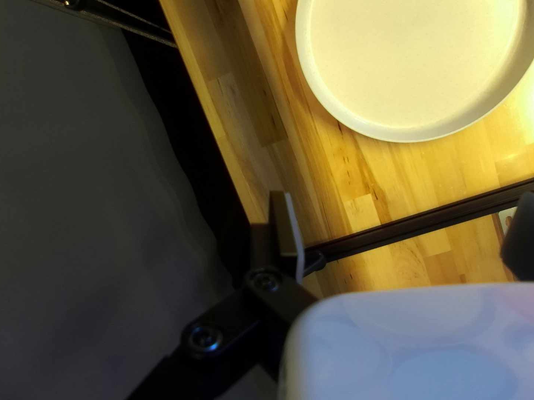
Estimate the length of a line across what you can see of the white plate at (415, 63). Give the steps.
Actual size ≈ 22.5 cm
Edges: (303, 71), (525, 71)
Size in the image = 525 - 303 = 222 px
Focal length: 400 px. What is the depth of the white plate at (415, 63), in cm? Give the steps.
Distance = focal length · actual size / size in the image = 400 · 22.5 / 222 = 40.5 cm
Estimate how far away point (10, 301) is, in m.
0.338
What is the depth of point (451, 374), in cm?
6.3
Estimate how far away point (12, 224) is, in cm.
36.1
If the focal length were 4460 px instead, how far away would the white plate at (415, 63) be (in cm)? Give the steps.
Distance = focal length · actual size / size in the image = 4460 · 22.5 / 222 = 452.0 cm
